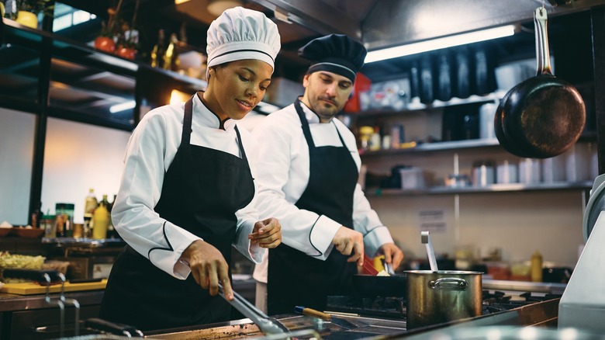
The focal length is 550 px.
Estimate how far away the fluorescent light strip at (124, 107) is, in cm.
396.9
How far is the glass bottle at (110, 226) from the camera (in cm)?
349.4
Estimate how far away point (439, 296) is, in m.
1.33
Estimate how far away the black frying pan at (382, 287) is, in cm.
179.4
